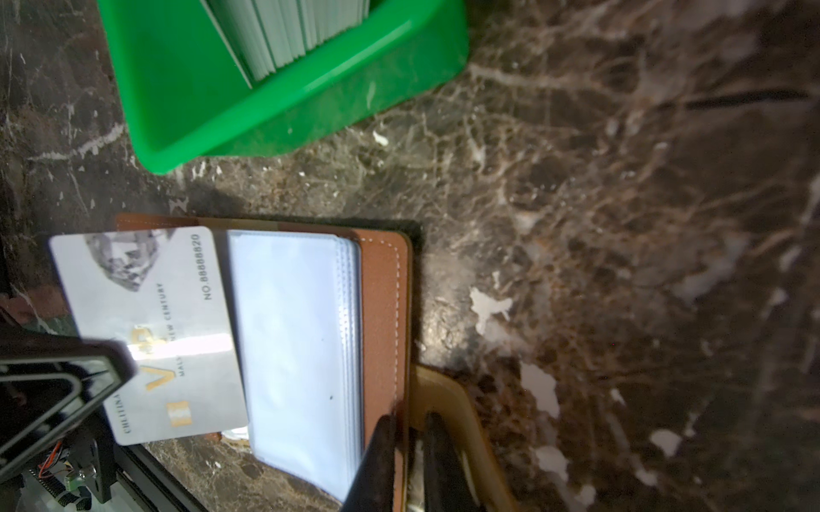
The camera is 82 mm above the table.
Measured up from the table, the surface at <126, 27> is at 38 mm.
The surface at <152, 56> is 34 mm above the table.
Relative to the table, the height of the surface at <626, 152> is 0 mm.
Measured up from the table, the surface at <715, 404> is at 0 mm.
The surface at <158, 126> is 36 mm above the table.
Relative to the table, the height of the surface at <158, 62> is 33 mm.
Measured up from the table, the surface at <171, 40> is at 28 mm.
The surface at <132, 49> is 38 mm above the table.
